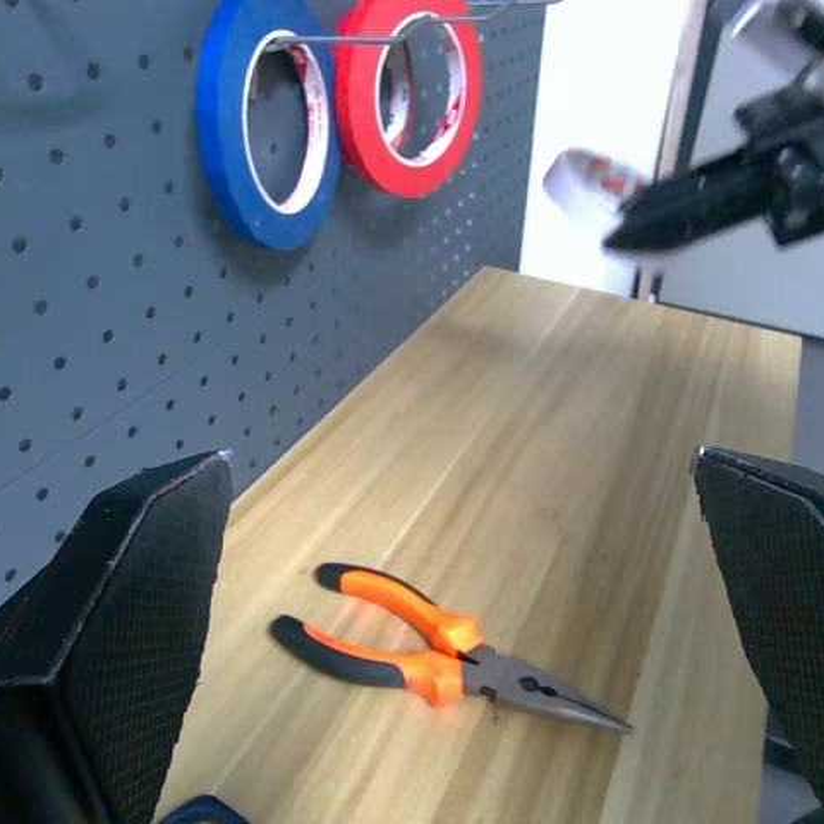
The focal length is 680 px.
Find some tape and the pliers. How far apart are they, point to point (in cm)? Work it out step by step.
Tape: at (244, 26), depth: about 27.3 cm
Pliers: at (443, 673), depth: about 29.2 cm
Offset across the image: about 28.3 cm
Depth offset = 29.2 - 27.3 = 1.9 cm
Distance = sqrt(offset across the image^2 + depth offset^2) = sqrt(28.3^2 + 1.9^2) = 28.4 cm
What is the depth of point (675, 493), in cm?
41.7
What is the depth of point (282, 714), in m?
0.30
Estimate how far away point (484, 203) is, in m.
0.62
